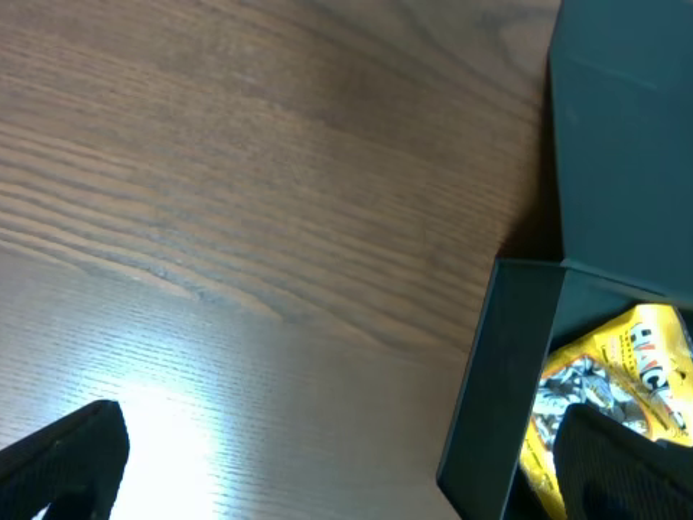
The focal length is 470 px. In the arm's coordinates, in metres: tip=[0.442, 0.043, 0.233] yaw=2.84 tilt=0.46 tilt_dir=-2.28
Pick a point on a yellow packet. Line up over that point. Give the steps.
Yellow packet: at (627, 370)
Where the gripper would land: (268, 296)
Gap right in the image ≈ 0.257 m
Gap up in the image ≈ -0.053 m
Image right, in the arm's axes = (cos(yaw), sin(yaw)) = (cos(2.84), sin(2.84)) = (-0.955, 0.297)
Image up, in the arm's axes = (-sin(yaw), cos(yaw)) = (-0.297, -0.955)
Move = gap right × image right + gap up × image up = 0.257 × (-0.955, 0.297) + (-0.053) × (-0.297, -0.955) = (-0.230, 0.127) m
Goal = tip + move = (0.442, 0.043) + (-0.230, 0.127) = (0.212, 0.170) m
Length of the move = √((-0.230)² + 0.127²) = 0.263 m
Lined up before moving (within 0.02 m)? 0.263 ≥ 0.02, so no
